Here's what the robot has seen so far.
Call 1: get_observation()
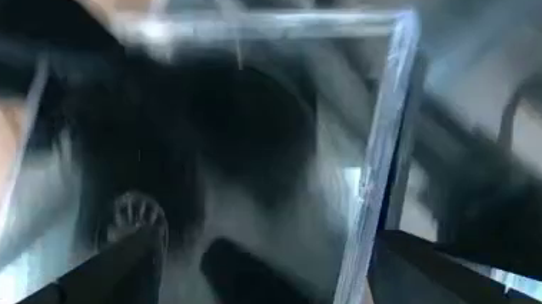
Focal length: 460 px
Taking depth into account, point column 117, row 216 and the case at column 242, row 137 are 5 centimeters apart.
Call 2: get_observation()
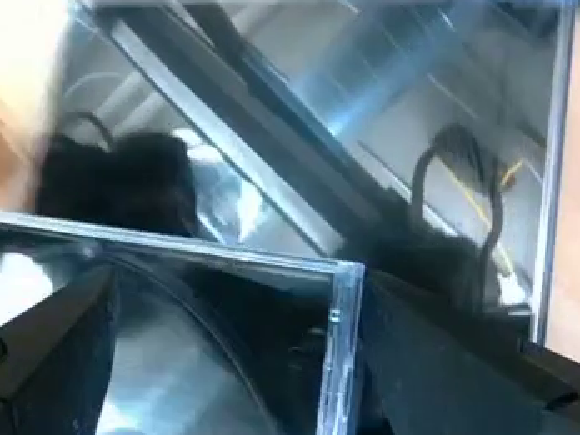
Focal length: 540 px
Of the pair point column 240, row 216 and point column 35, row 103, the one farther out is point column 35, row 103.
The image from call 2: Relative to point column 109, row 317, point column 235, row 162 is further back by 4 centimeters.
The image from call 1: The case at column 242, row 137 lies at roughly 14 centimeters from the camera.
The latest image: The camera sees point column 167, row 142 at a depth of 14 centimeters.
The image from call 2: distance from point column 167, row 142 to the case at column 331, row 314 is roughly 6 centimeters
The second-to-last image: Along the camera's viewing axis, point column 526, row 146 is 11 centimeters out.
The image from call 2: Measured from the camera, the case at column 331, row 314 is 13 centimeters away.
